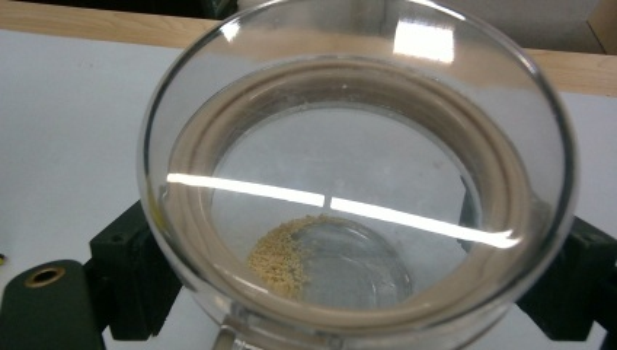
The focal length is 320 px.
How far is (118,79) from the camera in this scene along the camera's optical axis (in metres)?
0.250

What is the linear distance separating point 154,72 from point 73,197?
4.77 inches

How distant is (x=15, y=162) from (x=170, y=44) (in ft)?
0.568

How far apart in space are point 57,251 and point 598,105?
1.098 ft

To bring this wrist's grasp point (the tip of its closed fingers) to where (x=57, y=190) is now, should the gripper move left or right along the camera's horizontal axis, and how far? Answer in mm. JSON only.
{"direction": "left", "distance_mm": 155}

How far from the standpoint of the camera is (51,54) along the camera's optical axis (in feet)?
0.911

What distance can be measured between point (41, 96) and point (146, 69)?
7.8 cm

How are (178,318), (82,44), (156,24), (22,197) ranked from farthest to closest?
(156,24) > (82,44) > (22,197) > (178,318)

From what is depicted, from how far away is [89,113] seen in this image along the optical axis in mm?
226

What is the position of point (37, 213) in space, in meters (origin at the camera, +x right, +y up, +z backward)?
(-0.150, -0.022, -0.174)

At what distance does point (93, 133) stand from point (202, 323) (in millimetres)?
155

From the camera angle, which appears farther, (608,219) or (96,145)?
(96,145)

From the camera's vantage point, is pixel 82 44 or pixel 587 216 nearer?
pixel 587 216

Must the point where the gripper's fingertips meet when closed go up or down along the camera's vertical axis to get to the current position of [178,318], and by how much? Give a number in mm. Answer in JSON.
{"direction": "down", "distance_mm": 55}

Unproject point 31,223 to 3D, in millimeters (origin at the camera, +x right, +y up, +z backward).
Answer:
(-150, -27, -170)

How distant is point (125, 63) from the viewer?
10.38 inches

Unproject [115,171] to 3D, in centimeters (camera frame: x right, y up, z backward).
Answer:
(-11.6, 0.2, -19.0)

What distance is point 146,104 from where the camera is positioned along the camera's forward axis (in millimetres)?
227

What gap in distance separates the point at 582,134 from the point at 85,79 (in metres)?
0.357

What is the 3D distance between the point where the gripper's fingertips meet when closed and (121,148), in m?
0.159

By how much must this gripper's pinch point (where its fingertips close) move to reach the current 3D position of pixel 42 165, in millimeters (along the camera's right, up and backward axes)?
(-174, 12, -83)

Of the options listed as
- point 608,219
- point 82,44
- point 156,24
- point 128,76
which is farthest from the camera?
point 156,24

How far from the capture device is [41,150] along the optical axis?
0.204 metres

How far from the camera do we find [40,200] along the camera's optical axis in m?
0.179

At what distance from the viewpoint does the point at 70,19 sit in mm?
357

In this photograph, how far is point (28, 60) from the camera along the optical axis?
0.892ft

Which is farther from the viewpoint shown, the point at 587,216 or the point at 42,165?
the point at 42,165
